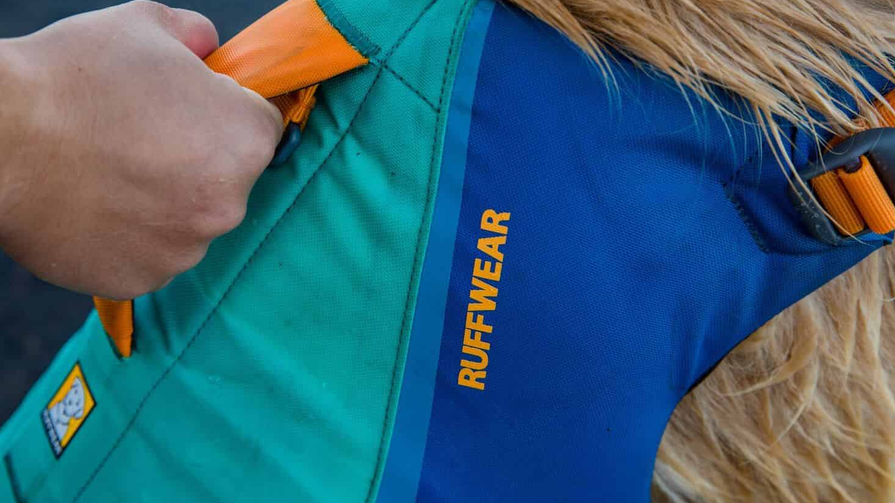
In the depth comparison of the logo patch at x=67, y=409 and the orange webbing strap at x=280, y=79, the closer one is the orange webbing strap.
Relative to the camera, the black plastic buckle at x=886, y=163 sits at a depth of 13.2 in.
